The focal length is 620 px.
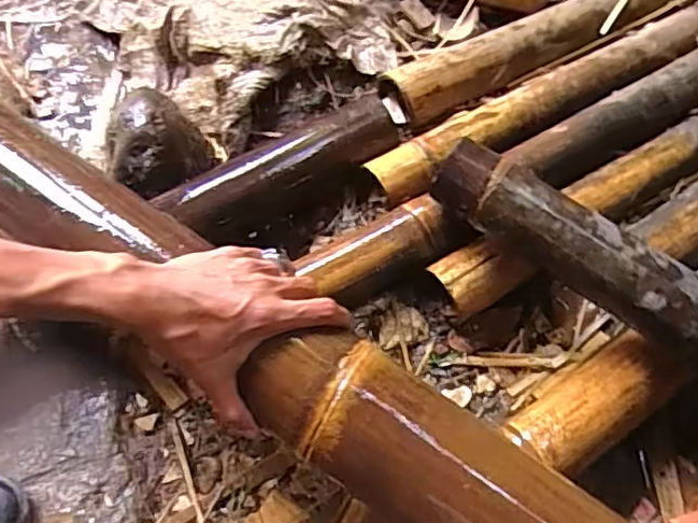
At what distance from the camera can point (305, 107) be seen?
30.29 inches

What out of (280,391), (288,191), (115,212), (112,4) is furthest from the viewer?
(112,4)

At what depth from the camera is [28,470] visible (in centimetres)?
58.6

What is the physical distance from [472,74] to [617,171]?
205 mm

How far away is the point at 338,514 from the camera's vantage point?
1.956 ft

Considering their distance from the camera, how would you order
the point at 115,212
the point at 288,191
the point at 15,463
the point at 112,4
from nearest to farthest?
the point at 115,212, the point at 15,463, the point at 288,191, the point at 112,4

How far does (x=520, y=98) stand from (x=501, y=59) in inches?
2.42

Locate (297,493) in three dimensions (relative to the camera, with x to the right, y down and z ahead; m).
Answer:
(-0.049, 0.223, 0.606)

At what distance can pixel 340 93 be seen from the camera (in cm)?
77.5

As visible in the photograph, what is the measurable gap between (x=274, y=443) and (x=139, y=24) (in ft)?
1.935

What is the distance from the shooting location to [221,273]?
457 mm

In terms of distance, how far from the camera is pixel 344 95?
777mm

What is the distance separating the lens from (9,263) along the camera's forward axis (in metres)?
0.380

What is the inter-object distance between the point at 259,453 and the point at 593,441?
1.051 ft

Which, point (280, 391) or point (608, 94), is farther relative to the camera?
point (608, 94)

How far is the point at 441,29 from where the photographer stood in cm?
84.4

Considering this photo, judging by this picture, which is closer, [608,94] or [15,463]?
[15,463]

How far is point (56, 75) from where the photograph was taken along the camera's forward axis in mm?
858

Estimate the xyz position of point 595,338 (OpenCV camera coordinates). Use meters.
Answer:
(0.264, 0.082, 0.654)

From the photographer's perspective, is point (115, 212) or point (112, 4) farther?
point (112, 4)

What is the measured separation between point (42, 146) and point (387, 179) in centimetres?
33.6

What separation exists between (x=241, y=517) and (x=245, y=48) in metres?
0.529

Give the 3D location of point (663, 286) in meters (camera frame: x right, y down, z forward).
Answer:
(0.272, 0.022, 0.525)
